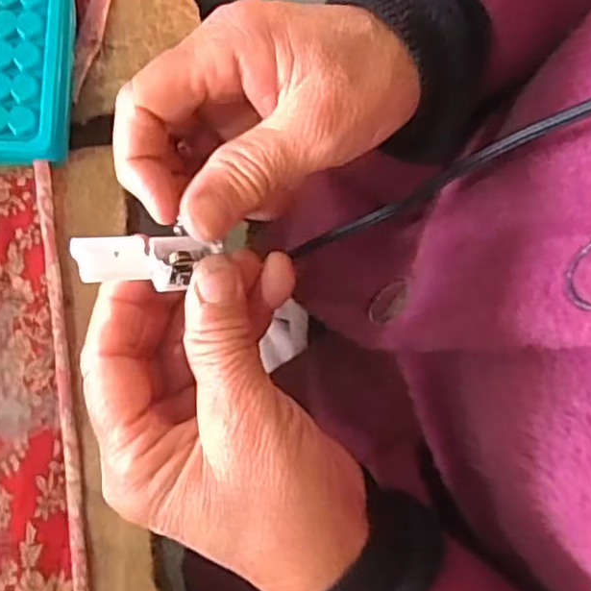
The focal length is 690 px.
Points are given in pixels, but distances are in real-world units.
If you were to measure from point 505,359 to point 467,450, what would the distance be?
0.167ft

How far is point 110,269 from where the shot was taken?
232mm

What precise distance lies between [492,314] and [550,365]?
0.112ft

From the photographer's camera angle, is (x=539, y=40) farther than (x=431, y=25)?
Yes

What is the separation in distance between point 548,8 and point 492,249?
0.100 metres

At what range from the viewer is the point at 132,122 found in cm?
23.6

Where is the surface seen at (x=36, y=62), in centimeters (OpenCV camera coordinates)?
(-11.9, -10.7, 29.4)

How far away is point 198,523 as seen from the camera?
229 millimetres

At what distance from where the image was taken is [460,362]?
0.308 meters

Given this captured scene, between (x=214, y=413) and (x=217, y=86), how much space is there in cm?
11.5

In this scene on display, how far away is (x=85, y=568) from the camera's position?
287 millimetres

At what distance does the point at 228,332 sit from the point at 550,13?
7.21 inches

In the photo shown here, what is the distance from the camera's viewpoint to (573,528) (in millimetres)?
240

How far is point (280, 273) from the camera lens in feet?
0.855

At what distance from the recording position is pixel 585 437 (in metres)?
0.247

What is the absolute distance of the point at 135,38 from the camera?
322 mm

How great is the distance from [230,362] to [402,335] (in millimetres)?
125

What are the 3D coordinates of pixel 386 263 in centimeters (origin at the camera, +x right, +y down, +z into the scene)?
(4.8, -1.9, 38.8)

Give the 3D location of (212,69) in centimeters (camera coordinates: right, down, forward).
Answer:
(-3.0, -8.0, 23.6)
